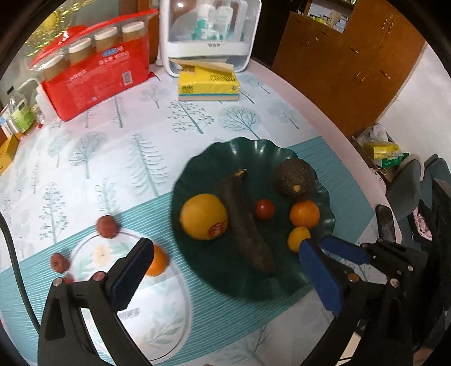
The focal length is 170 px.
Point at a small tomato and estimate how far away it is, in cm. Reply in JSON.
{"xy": [265, 209], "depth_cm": 21.2}
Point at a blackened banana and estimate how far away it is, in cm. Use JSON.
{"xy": [245, 222], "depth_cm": 19.6}
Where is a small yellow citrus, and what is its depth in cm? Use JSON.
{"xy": [296, 238], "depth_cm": 20.1}
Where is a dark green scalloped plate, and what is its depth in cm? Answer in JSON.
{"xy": [286, 277], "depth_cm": 19.1}
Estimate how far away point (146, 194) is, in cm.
23.3
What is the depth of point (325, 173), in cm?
30.0
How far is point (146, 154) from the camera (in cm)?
26.3
